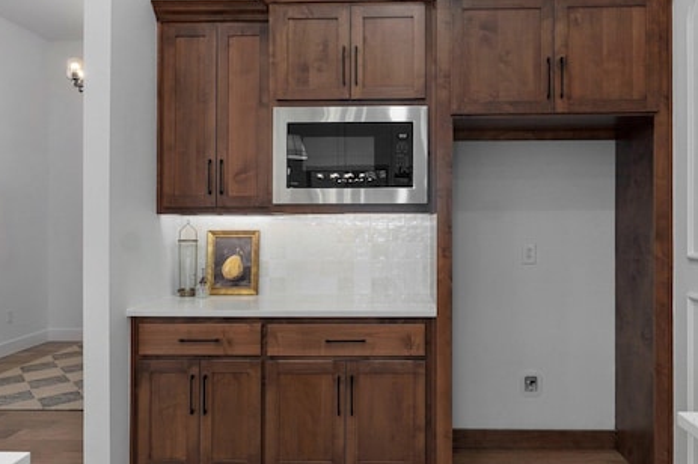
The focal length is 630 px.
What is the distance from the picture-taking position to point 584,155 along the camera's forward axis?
11.7 feet

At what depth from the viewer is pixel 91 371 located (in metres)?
2.98

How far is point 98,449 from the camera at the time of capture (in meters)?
2.96

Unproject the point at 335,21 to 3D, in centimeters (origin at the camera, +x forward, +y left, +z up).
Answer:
(323, 7, 108)

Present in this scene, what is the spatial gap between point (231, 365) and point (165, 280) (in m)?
0.76

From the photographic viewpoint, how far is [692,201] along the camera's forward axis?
269 cm

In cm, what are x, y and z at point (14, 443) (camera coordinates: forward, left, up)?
(393, 200, -127)

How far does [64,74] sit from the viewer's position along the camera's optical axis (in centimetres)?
705

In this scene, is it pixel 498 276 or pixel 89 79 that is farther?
pixel 498 276

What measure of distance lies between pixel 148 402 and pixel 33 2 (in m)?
4.43

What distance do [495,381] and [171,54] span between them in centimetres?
260

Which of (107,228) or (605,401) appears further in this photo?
(605,401)

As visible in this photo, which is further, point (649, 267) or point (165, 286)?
point (165, 286)

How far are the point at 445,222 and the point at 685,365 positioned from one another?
4.15ft

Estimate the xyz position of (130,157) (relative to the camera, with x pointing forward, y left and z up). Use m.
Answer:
(3.17, 1.07, 0.37)

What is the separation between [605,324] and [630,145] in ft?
3.47

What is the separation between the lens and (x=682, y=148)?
2.78 meters

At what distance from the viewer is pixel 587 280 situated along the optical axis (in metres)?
3.61

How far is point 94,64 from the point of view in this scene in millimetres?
2962

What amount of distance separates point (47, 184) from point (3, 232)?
82 cm

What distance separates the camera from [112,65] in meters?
2.97
